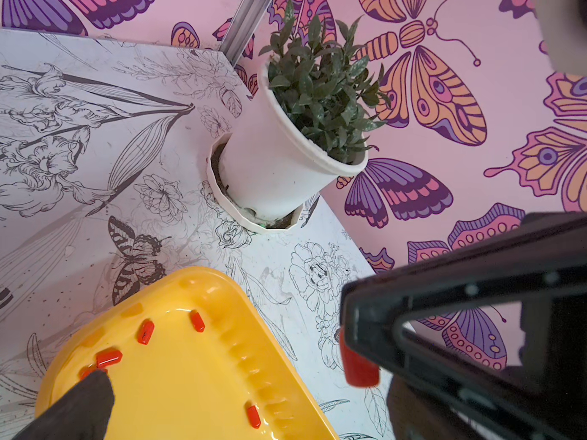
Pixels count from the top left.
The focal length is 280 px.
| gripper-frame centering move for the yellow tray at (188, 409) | left by 5.6 cm and down by 16.0 cm |
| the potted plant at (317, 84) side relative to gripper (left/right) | right |
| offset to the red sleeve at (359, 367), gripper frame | right by 3.3 cm, up by 1.3 cm and back by 0.2 cm |
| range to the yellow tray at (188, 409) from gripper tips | 19.4 cm |
